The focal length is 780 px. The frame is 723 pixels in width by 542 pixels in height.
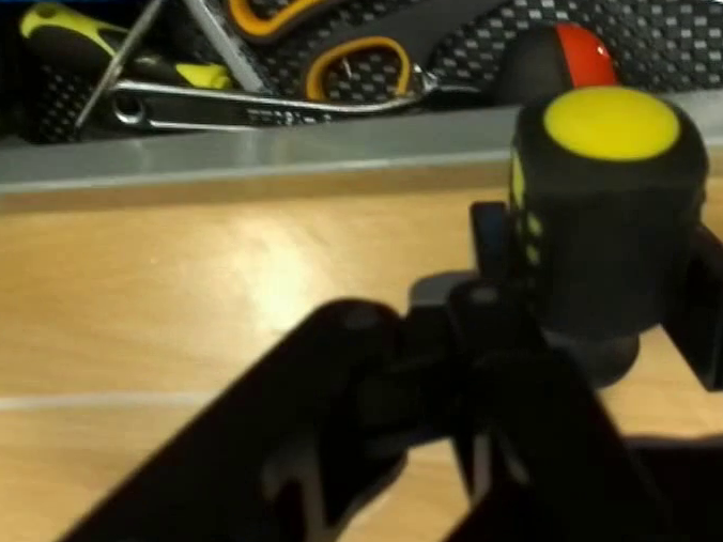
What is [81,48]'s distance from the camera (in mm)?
317

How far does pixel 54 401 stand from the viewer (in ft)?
0.823

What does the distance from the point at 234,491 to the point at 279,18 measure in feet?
0.805

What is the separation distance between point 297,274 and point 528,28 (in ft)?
0.459

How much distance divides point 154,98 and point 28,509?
0.153 metres

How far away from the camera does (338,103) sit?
12.13 inches

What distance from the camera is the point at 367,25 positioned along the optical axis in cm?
29.6

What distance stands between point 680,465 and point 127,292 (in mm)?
168

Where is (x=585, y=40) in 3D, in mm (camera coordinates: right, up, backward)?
(79, 82, -267)

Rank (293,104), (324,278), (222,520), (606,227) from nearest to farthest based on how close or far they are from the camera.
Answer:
(222,520), (606,227), (324,278), (293,104)

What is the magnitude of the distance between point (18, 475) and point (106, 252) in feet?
0.313

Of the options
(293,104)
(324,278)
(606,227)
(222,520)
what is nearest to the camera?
(222,520)

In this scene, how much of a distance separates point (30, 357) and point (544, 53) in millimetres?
189

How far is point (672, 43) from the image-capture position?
0.876ft

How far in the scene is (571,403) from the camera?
9.0 centimetres

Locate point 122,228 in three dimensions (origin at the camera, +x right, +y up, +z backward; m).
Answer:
(-0.061, 0.011, -0.215)

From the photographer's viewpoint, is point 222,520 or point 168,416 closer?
point 222,520

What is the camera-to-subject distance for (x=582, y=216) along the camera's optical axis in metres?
0.125

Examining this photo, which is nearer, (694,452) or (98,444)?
(694,452)

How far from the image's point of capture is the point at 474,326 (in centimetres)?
11.7

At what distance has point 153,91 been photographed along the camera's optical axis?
0.316 metres

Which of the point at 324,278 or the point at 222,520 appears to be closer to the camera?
the point at 222,520

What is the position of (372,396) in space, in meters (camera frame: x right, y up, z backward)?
(0.002, -0.018, -0.113)
